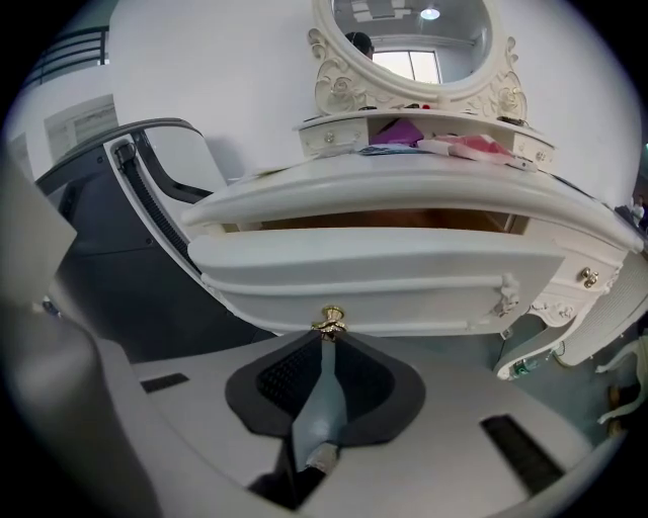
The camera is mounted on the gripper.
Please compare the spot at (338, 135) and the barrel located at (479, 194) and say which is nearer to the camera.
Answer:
Not in view
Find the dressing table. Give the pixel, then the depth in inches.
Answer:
(404, 192), 3.8 inches
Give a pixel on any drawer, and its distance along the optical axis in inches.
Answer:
(376, 279), 4.3 inches
